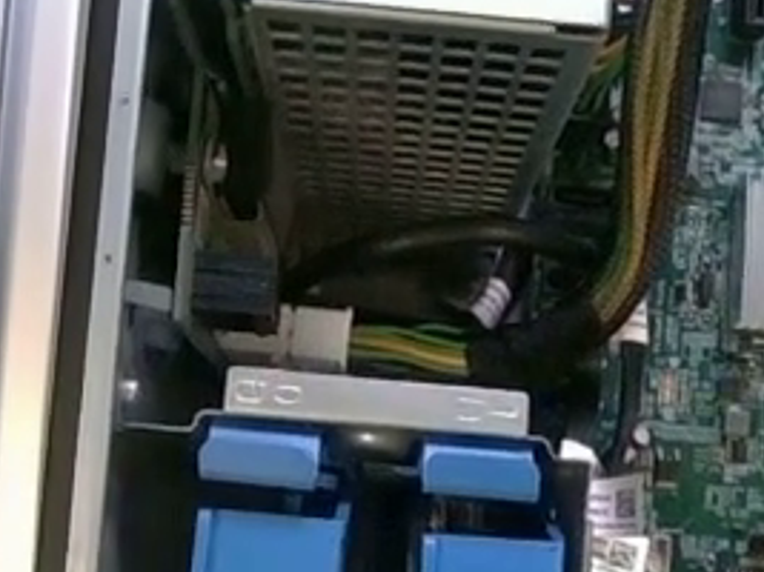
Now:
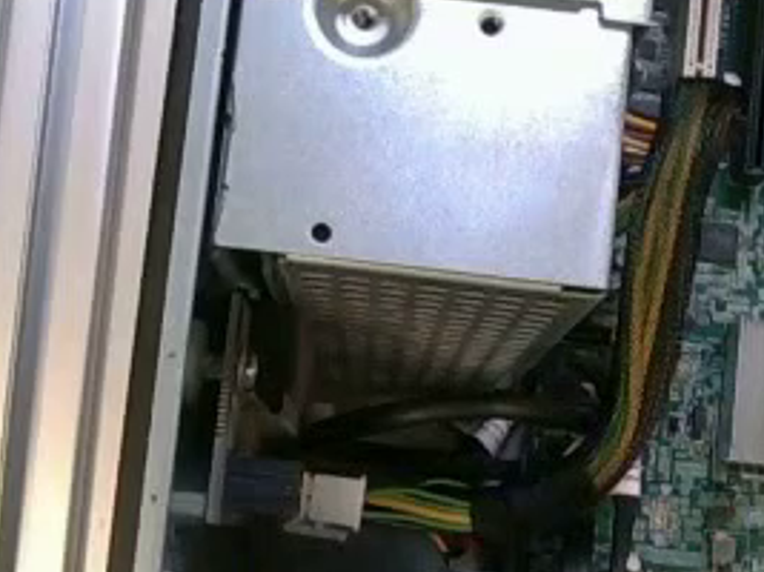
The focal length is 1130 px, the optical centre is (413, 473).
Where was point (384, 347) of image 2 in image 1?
[369, 173]
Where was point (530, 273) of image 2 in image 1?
[520, 11]
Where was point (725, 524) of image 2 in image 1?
[738, 396]
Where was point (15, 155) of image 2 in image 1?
out of view
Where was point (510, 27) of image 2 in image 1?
out of view
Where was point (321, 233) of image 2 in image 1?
out of view
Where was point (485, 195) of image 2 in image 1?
out of view
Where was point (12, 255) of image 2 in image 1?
out of view
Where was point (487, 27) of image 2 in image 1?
out of view
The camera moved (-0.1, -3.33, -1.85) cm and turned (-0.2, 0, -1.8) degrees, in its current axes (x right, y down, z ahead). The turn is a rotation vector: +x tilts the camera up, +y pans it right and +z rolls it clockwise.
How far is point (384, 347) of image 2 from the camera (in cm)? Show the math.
Match in image 1: (369, 173)
Lens distortion: small
Without the rotation = (369, 173) rotated by (0.2, 0, 1.8) degrees = (378, 168)
Parallax in y = 168 − 347 = -179 px
Pixels from centre = 168 − 473 = -305 px
Depth = (focal length × move down − pixels from centre × move ahead) / parallax = (1130 × (-3.33) − (-305) × (-1.85)) / (-179) = (-3762.9 − 564.25) / (-179) = -4327.15 / (-179) = 24.2 cm
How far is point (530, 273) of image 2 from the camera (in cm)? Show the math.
Match in image 1: (520, 11)
Lens distortion: small
Without the rotation = (520, 11) rotated by (0.2, 0, 1.8) degrees = (535, 10)
Parallax in y = 10 − 273 = -263 px
Pixels from centre = 10 − 473 = -463 px
Depth = (focal length × move down − pixels from centre × move ahead) / parallax = (1130 × (-3.33) − (-463) × (-1.85)) / (-263) = (-3762.9 − 856.55) / (-263) = -4619.45 / (-263) = 17.6 cm
